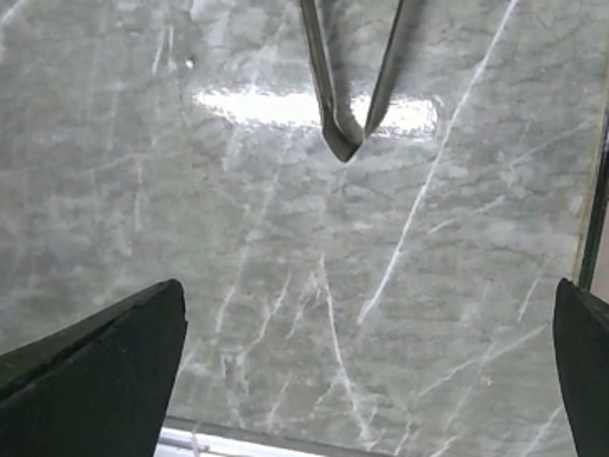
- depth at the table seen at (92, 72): 0.38 metres
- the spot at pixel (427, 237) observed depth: 0.35 metres
